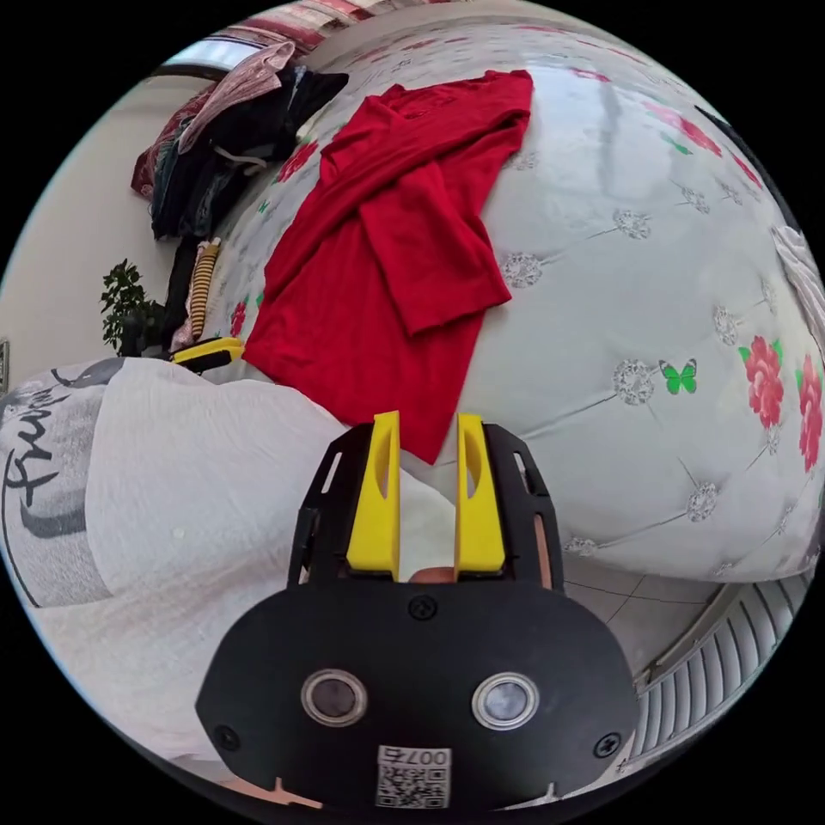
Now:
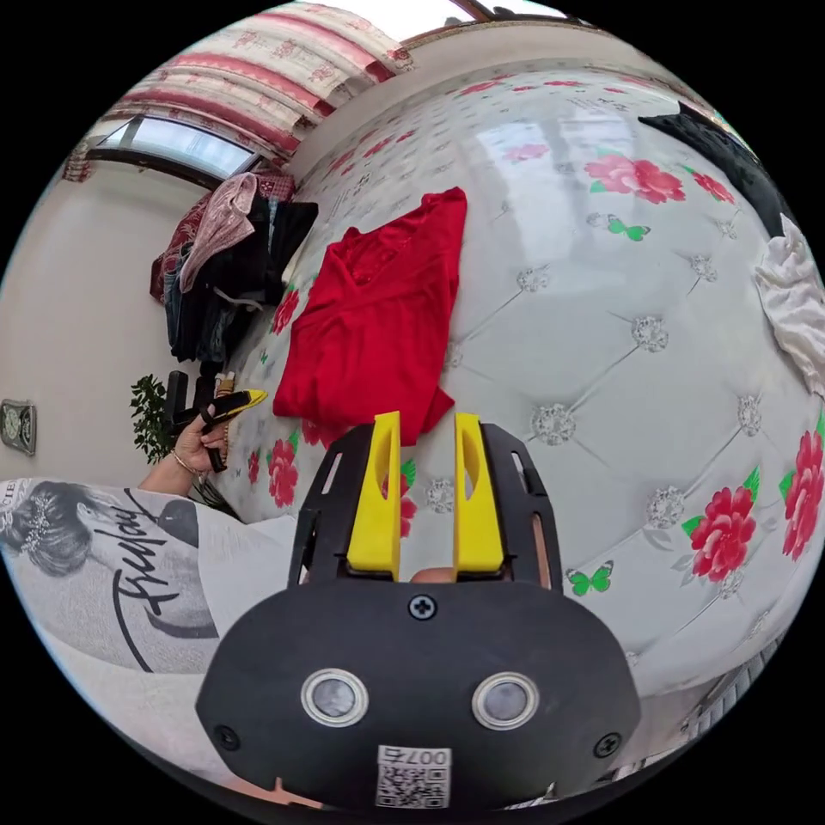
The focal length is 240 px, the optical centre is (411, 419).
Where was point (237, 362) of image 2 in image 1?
[225, 228]
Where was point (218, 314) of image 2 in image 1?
[211, 180]
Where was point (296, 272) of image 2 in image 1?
[314, 130]
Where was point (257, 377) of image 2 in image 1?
[251, 229]
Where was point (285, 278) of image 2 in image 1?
[301, 133]
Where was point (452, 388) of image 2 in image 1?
[524, 184]
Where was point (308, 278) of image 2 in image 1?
[331, 129]
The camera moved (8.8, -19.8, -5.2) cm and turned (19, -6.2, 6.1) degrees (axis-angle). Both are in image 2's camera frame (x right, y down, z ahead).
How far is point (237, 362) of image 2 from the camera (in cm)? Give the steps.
In image 1: (225, 228)
Lens distortion: too large to triangulate
Depth by eye ~ 107.6 cm
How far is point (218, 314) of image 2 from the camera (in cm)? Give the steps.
In image 1: (211, 180)
Lens distortion: too large to triangulate
Depth by eye ~ 93.7 cm
